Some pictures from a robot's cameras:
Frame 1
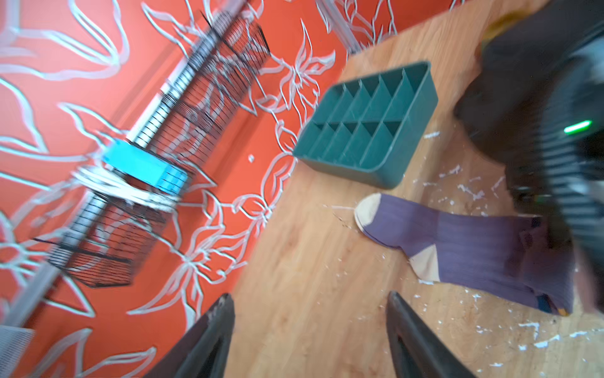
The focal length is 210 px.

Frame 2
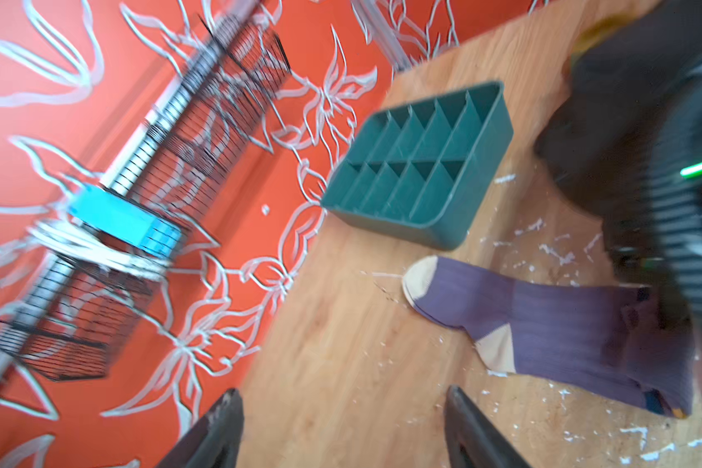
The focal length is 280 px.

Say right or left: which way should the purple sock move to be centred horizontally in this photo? left
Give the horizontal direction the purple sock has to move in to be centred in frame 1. left
